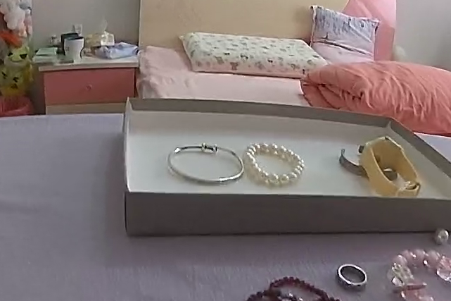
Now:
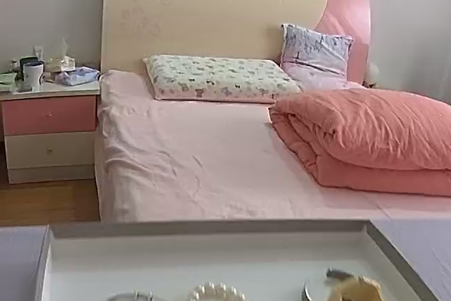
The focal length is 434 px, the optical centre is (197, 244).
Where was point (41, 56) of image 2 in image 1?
[81, 32]
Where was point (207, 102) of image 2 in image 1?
[241, 75]
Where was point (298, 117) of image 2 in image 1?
[328, 86]
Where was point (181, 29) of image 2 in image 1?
[215, 10]
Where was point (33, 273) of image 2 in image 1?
[112, 137]
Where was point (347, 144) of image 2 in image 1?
[374, 105]
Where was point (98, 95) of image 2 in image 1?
[137, 68]
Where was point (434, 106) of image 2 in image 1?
out of view
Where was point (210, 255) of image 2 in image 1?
[262, 131]
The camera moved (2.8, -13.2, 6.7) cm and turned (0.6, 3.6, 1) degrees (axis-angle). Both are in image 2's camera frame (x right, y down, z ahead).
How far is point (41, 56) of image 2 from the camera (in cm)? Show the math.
In image 1: (81, 32)
Lens distortion: too large to triangulate
Estimated depth ≈ 190.8 cm
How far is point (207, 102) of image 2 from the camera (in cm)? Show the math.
In image 1: (241, 75)
Lens distortion: too large to triangulate
Estimated depth ≈ 173.5 cm
